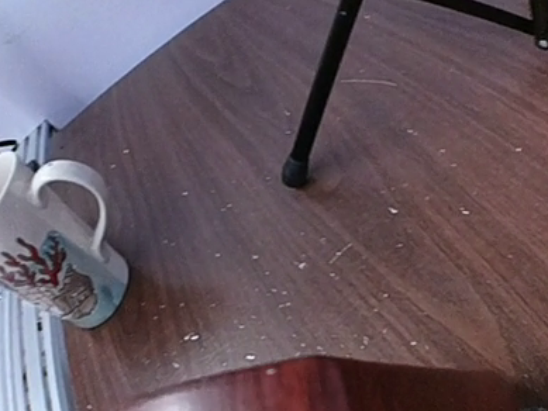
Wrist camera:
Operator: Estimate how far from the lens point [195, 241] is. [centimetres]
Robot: 38.0 centimetres
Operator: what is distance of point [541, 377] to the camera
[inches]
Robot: 7.9 inches
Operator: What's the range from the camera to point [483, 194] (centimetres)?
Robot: 27.6 centimetres
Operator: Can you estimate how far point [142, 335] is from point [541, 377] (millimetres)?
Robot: 274 millimetres
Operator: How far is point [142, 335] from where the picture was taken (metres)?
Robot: 0.348 metres
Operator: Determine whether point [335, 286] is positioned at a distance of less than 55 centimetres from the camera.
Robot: Yes
